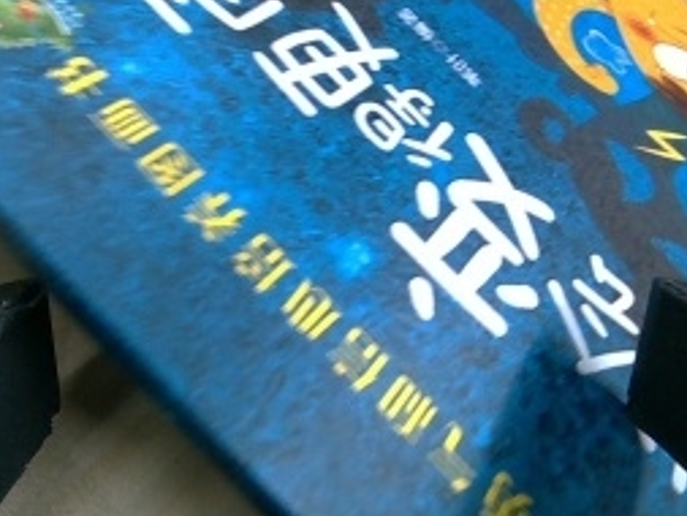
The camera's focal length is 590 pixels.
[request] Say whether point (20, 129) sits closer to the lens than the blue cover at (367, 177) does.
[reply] Yes
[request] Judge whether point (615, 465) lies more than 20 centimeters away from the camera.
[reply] No
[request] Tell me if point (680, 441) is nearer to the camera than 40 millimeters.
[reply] No
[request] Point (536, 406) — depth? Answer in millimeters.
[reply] 92 millimeters
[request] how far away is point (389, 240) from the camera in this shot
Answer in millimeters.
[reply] 94 millimeters
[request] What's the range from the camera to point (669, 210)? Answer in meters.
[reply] 0.144 meters
